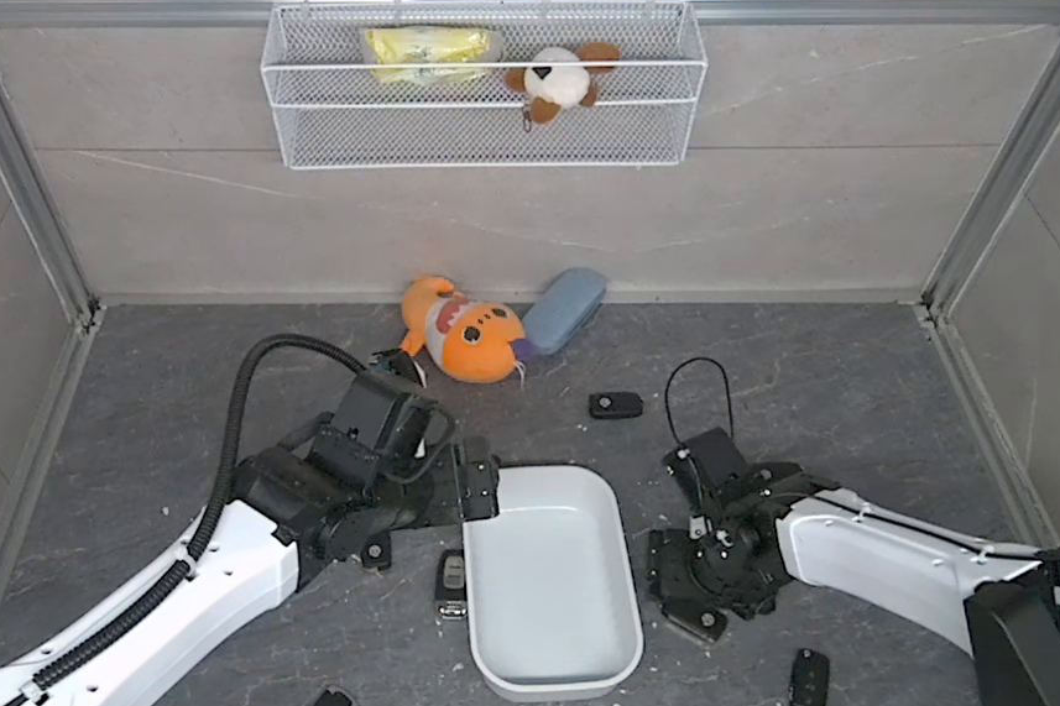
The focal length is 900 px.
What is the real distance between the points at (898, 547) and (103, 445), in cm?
87.9
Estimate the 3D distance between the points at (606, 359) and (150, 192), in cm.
61.6
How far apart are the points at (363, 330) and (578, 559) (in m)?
0.43
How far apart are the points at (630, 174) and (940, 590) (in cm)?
69.6
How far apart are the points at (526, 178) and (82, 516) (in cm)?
65.9
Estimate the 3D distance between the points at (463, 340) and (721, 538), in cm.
44.8
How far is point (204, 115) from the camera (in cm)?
104.7
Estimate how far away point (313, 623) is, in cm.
93.9
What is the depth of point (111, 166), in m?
1.11
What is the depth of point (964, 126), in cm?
106.0
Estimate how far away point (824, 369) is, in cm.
116.3
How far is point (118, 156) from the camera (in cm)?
109.7
